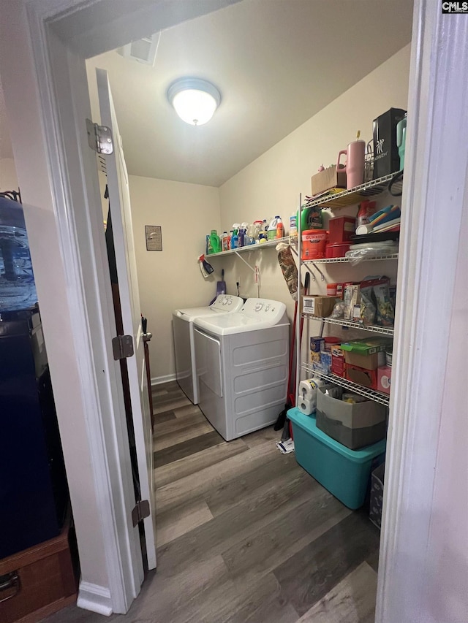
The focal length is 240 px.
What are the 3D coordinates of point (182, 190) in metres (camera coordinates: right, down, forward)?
(-0.62, -1.45, 2.92)

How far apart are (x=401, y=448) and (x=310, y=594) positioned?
35.9 inches

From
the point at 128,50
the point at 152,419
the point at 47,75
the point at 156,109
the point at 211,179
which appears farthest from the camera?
the point at 211,179

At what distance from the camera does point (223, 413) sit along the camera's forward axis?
1945 millimetres

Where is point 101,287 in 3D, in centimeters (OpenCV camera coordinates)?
(-45, -8, 83)

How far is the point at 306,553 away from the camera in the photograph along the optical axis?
1174 mm

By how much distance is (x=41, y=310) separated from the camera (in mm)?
785

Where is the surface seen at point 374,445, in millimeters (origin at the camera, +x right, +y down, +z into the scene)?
(783, 744, 1356)

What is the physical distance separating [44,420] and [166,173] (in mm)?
2576

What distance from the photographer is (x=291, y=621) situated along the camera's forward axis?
0.94 meters

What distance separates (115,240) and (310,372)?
146cm

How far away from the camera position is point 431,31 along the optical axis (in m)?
0.50

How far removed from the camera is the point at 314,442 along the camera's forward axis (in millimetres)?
1539

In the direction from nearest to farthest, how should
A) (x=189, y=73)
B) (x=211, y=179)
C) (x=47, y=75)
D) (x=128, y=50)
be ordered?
(x=47, y=75) < (x=128, y=50) < (x=189, y=73) < (x=211, y=179)

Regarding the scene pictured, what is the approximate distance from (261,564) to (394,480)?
91 centimetres

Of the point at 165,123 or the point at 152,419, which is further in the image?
the point at 152,419

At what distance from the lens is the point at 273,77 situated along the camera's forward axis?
142 cm

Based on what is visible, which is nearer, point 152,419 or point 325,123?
point 325,123

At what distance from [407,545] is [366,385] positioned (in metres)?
0.72

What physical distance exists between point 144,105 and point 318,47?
1076 millimetres

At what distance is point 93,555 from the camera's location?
3.08 ft

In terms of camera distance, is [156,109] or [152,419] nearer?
[156,109]

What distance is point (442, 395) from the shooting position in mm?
594
